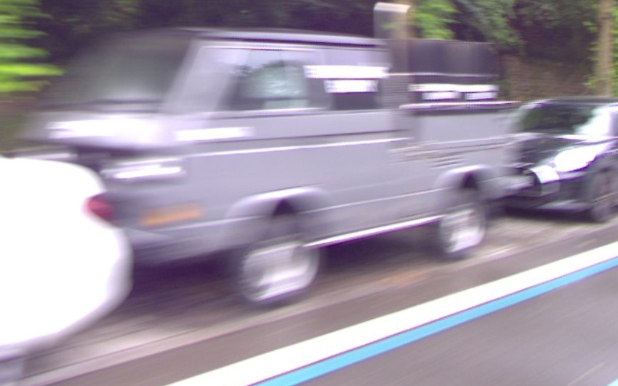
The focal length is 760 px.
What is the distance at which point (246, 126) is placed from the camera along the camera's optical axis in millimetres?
4993

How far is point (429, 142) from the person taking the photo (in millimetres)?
6588

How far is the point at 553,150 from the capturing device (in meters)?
9.50

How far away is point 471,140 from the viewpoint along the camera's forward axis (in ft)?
23.6

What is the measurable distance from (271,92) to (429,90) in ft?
5.53

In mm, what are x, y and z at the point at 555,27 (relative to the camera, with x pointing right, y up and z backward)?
(8967, 5985, -29603)

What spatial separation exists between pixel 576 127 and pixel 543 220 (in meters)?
2.70

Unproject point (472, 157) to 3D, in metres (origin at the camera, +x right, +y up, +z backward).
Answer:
(1.43, 0.33, -7.17)

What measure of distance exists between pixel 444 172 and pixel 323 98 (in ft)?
5.36

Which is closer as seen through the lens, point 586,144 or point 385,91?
point 385,91

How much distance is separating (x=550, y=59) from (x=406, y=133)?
2421cm

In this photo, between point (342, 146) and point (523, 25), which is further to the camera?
point (523, 25)

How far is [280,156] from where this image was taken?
17.3ft

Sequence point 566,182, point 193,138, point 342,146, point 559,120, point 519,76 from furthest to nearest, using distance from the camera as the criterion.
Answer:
point 519,76 > point 559,120 > point 566,182 > point 342,146 > point 193,138

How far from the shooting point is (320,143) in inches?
220

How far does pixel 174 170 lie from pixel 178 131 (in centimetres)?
23

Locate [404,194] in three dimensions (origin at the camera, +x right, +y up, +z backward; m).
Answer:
(0.75, 0.01, -6.43)

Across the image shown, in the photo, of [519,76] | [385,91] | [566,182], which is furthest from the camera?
[519,76]

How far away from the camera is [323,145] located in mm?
5611

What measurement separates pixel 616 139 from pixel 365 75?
16.2 feet

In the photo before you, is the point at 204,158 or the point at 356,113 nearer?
the point at 204,158

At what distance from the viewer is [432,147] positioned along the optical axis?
669 centimetres

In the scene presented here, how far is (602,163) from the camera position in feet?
31.3
